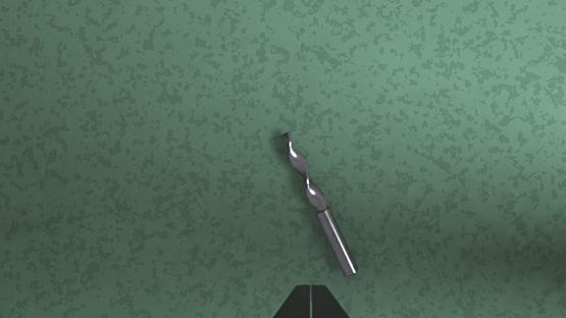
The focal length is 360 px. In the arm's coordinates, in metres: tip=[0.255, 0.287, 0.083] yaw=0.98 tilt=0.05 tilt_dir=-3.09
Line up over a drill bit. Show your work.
Drill bit: pixel (321, 209)
Going straight down, the gripper lands at: (315, 215)
Gap right in the image ≈ 0.005 m
Gap up in the image ≈ 0.007 m
Image right, in the arm's axes = (cos(yaw), sin(yaw)) = (cos(0.98), sin(0.98)) = (0.557, 0.830)
Image up, in the arm's axes = (-sin(yaw), cos(yaw)) = (-0.830, 0.557)
Move = gap right · image right + gap up · image up = 0.005 · (0.557, 0.830) + 0.007 · (-0.830, 0.557) = (-0.003, 0.008) m
Target = tip + move = (0.255, 0.287) + (-0.003, 0.008) = (0.252, 0.295) m
Length of the move = √((-0.003)² + 0.008²) = 0.009 m
Lined up to begin with (within 0.02 m)? 0.009 < 0.02, so yes
